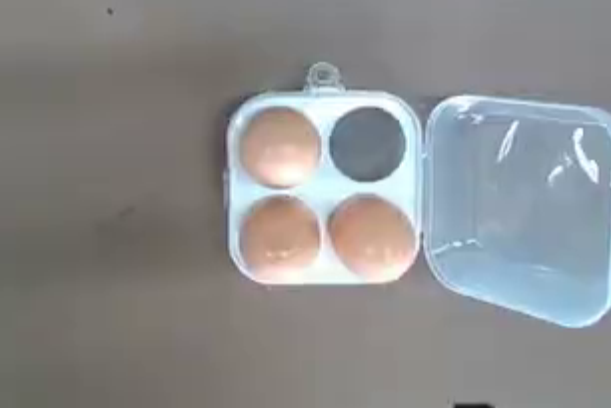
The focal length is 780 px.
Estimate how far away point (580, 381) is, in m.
0.46
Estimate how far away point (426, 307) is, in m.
0.45
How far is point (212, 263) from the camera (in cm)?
44.7
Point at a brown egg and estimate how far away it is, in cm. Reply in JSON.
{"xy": [372, 235], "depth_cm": 39.8}
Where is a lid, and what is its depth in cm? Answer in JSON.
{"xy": [532, 207], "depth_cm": 38.6}
